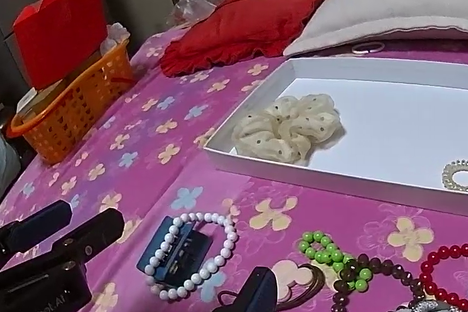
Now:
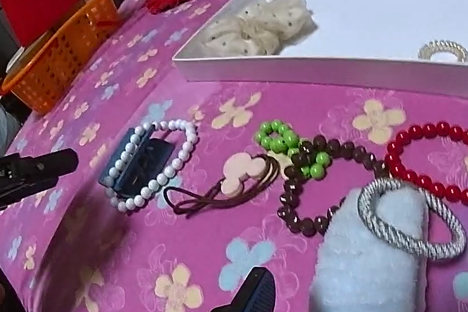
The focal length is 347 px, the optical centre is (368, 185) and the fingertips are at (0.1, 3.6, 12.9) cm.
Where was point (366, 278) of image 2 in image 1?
out of view
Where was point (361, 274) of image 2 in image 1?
out of view
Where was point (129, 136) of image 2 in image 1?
[167, 225]
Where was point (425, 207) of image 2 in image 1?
out of view
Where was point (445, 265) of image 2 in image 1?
out of view
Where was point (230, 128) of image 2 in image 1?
[270, 231]
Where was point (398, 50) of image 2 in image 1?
[423, 166]
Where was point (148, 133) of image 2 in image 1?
[187, 225]
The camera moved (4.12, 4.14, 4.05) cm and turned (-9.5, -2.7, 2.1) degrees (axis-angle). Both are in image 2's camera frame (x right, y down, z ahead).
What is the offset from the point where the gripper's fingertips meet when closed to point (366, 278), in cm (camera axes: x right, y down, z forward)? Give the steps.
Match in image 1: out of view, so can't triangulate
Depth: about 14.0 cm
Right of the camera = (x - centre x) * depth / focal length = (366 - 368) * 14.0 / 347 = -0.1 cm
Down from the camera = (y - centre y) * depth / focal length = (278 - 185) * 14.0 / 347 = 3.8 cm
Offset = (right, down, depth) - fingertips = (-0.1, 3.8, 14.0) - (0.1, 3.6, 12.9) = (-0.2, 0.2, 1.1) cm
Would the fingertips close on that exact spot? maybe
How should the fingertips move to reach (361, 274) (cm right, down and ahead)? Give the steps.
Match in image 1: out of view, so can't triangulate
Depth: about 14.2 cm
Right of the camera = (x - centre x) * depth / focal length = (361 - 368) * 14.2 / 347 = -0.3 cm
Down from the camera = (y - centre y) * depth / focal length = (274 - 185) * 14.2 / 347 = 3.6 cm
Offset = (right, down, depth) - fingertips = (-0.3, 3.6, 14.2) - (0.1, 3.6, 12.9) = (-0.4, 0.0, 1.3) cm
Would the fingertips close on that exact spot? maybe
